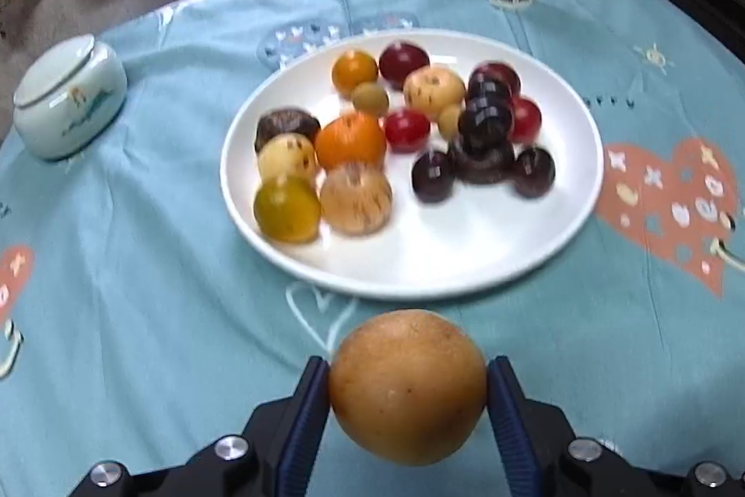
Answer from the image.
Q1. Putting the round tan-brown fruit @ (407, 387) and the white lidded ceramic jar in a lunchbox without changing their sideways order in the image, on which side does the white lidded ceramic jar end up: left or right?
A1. Left

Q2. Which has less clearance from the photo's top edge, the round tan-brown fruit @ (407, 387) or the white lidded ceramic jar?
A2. The white lidded ceramic jar

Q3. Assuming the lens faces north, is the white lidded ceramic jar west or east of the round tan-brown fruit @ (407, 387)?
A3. West

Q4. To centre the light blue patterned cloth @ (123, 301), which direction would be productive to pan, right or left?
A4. Left

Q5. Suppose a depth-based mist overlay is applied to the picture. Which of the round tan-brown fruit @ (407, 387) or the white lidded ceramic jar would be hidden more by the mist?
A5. The white lidded ceramic jar

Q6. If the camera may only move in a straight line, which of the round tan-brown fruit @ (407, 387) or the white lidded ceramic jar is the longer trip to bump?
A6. The white lidded ceramic jar

